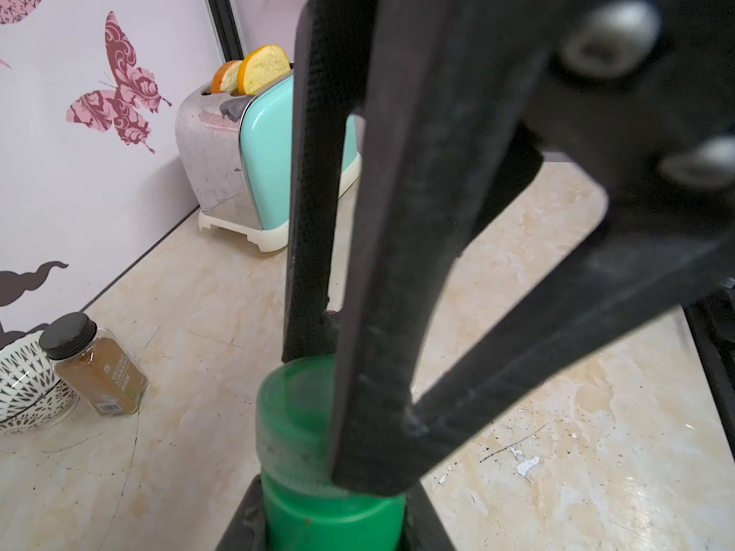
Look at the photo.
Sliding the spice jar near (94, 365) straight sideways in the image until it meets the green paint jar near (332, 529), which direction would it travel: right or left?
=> Right
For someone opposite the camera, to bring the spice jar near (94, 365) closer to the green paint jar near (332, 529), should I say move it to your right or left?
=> Left
